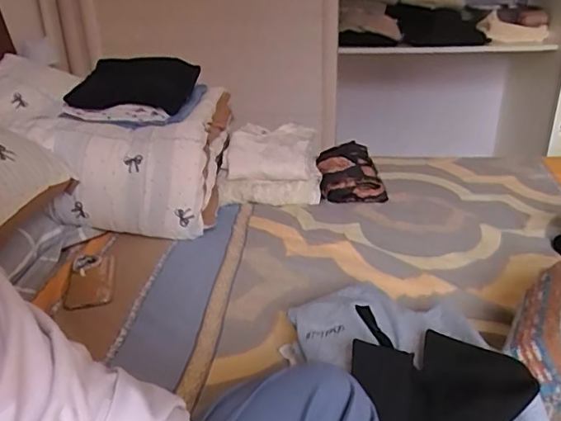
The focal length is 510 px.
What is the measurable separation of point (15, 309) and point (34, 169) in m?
0.726

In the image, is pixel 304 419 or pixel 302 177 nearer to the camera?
pixel 304 419

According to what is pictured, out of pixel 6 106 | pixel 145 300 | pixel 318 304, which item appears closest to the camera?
pixel 318 304

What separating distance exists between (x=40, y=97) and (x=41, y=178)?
0.381m

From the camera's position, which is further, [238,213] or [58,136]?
[238,213]

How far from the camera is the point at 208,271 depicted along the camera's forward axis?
95.3cm

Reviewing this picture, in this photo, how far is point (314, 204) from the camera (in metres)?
1.191

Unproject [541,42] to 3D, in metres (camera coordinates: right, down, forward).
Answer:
(0.912, -0.587, 1.774)

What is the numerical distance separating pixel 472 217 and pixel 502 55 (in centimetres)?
102.8

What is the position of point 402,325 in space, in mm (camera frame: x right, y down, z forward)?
(162, 153, 677)

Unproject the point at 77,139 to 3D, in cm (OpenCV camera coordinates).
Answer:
(-41.5, -14.4, 103.6)

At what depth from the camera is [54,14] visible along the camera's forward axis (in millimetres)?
1806

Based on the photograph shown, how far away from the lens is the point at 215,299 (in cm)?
86.4

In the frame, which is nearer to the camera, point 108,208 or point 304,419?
point 304,419

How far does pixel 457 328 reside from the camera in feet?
2.159

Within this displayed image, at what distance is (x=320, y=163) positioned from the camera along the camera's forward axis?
1.330m

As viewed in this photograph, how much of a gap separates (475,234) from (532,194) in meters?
0.274

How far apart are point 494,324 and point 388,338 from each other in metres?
0.225

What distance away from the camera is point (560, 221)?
1037 mm

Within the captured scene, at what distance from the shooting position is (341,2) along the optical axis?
2.015m

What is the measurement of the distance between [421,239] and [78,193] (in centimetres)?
70.8

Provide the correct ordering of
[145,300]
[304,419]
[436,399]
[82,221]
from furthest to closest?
[82,221] > [145,300] > [436,399] > [304,419]

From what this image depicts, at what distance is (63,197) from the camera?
3.424ft
